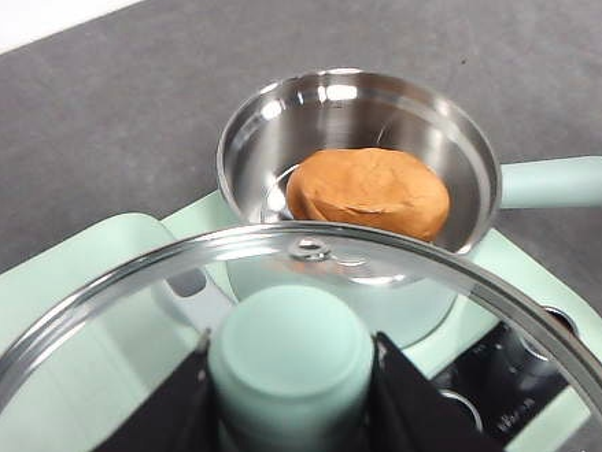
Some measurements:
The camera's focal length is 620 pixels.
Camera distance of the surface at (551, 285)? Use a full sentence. The z-distance from the camera to the surface at (551, 285) is 40.2 centimetres.
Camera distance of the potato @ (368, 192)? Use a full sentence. The z-distance from the camera to the potato @ (368, 192) is 34.1 centimetres.
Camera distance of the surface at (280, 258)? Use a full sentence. The z-distance from the camera to the surface at (280, 258) is 18.9 centimetres.
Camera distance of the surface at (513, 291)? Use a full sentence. The z-distance from the camera to the surface at (513, 291) is 17.4 centimetres.
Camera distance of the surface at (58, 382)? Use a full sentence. The z-distance from the camera to the surface at (58, 382) is 24.3 centimetres.
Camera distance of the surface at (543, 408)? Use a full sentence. The z-distance from the camera to the surface at (543, 408) is 34.9 centimetres.
